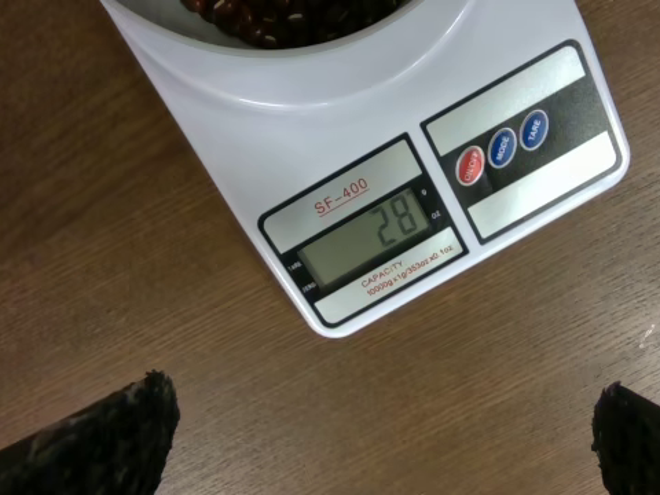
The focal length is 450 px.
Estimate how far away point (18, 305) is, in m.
0.196
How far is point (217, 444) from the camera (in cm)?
21.1
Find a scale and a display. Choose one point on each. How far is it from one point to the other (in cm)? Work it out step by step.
Scale: pixel (403, 142), depth ≈ 17.2 cm
Display: pixel (391, 222), depth ≈ 18.0 cm
Difference across the image ≈ 3.1 cm
Depth difference = 18.0 - 17.2 = 0.8 cm
Straight-line distance = √(difference across the image² + depth difference²) = √(3.1² + 0.8²) = 3.2 cm
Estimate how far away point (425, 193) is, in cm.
17.9
